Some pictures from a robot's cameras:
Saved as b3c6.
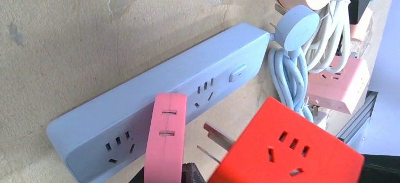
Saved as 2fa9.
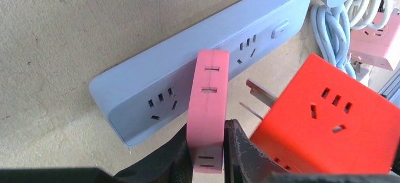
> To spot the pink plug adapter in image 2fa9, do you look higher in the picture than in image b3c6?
Yes
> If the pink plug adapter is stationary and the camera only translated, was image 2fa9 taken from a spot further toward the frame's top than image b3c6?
No
